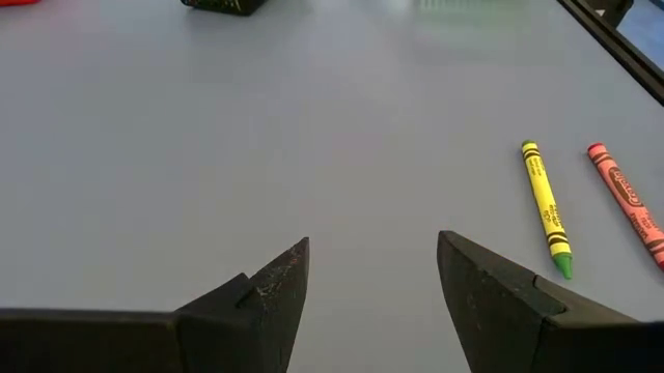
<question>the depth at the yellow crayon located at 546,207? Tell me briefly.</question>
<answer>183 mm or so.</answer>
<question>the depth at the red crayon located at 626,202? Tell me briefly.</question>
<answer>185 mm or so.</answer>
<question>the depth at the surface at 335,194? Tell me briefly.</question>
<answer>206 mm or so.</answer>
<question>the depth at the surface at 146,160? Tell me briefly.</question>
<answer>231 mm or so.</answer>
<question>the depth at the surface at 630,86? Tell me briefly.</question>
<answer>256 mm or so.</answer>
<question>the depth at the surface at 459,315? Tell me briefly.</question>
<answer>88 mm or so.</answer>
